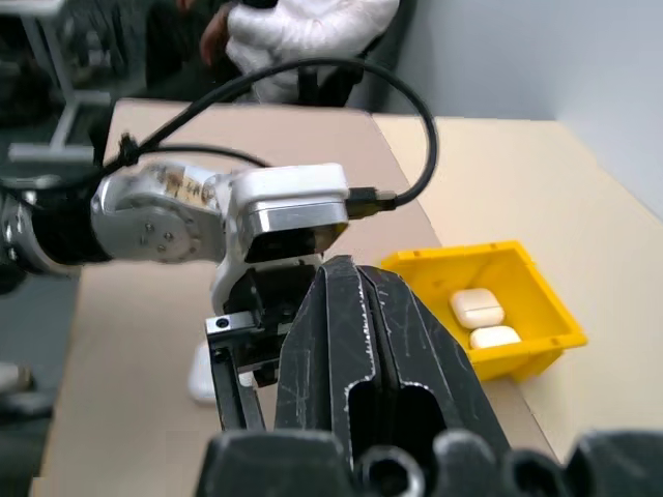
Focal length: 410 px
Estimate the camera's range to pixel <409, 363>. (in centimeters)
6.3 cm

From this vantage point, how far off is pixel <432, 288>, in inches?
15.7 in

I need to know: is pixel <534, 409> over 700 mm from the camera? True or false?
false

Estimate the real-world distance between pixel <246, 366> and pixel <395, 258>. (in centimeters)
20.3 cm

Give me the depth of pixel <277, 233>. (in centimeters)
15.5 cm

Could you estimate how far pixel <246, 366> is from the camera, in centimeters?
19.3 cm

